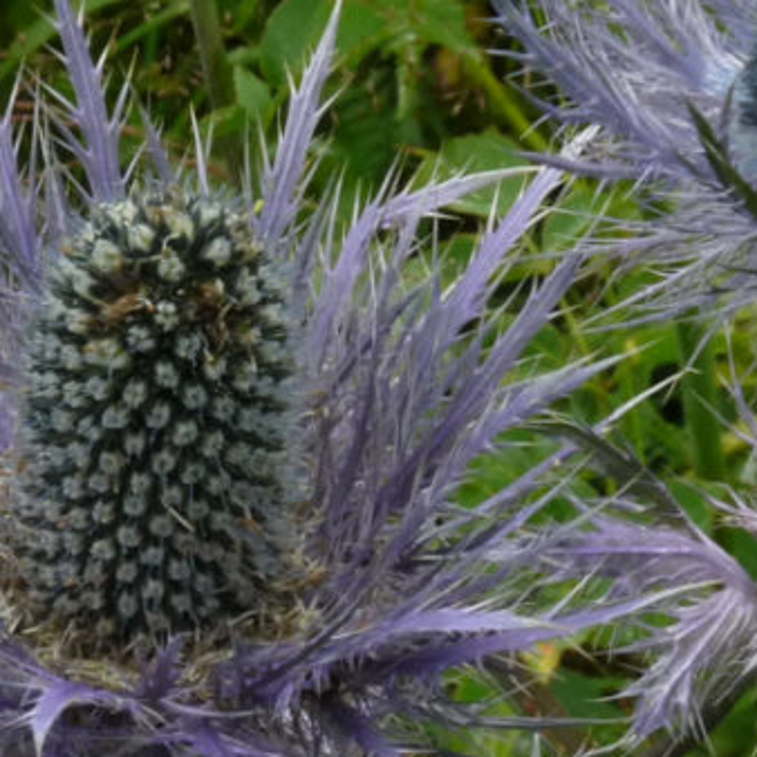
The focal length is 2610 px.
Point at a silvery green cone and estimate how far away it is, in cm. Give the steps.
Position in the image: (155, 424)
Endpoints: (137, 639), (178, 191)
Size in pixels = √((178 − 137)² + (639 − 191)²) = 450 px
True size ≈ 4.1 cm
Depth = focal length × true size ÷ size in pixels = 2610 × 4.1 ÷ 450 = 23.8 cm
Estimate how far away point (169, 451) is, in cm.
23.6
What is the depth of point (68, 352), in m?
0.234
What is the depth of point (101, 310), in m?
0.232
